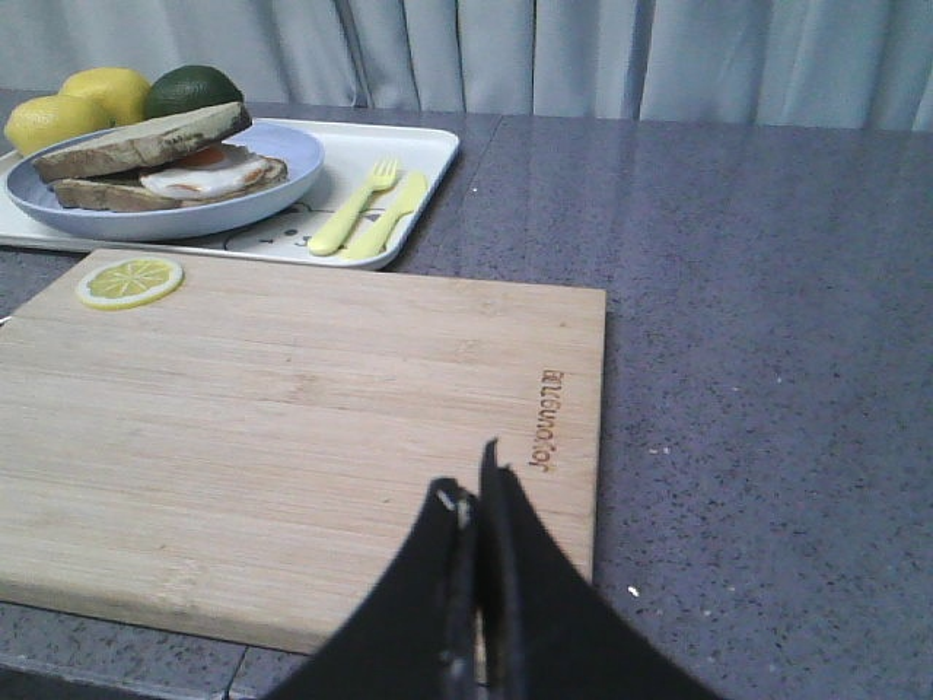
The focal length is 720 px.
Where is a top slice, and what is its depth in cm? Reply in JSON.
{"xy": [147, 145], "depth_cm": 49.0}
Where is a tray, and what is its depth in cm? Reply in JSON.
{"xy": [277, 239], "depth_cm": 50.8}
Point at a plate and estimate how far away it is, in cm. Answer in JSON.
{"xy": [289, 145], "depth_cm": 61.0}
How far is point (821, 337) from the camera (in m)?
0.409
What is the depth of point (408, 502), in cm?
28.7
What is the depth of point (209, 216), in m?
0.473
